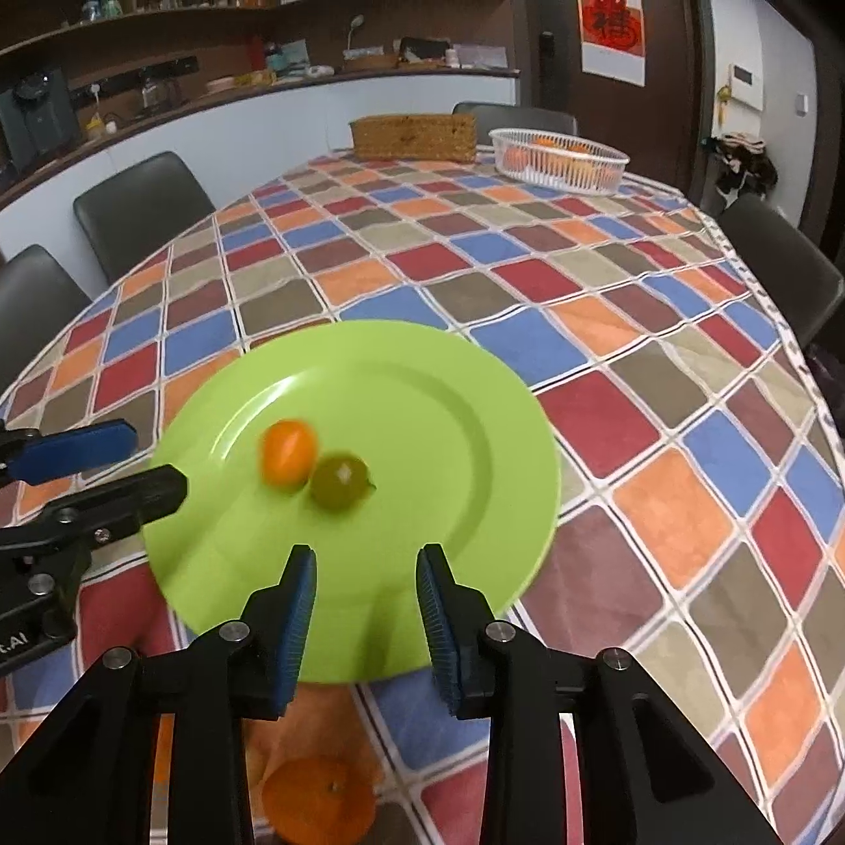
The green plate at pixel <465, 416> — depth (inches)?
8.6 in
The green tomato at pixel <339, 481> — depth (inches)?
7.2 in
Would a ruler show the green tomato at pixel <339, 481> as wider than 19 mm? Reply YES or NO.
YES
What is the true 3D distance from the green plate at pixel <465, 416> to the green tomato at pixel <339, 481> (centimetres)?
8.2 cm
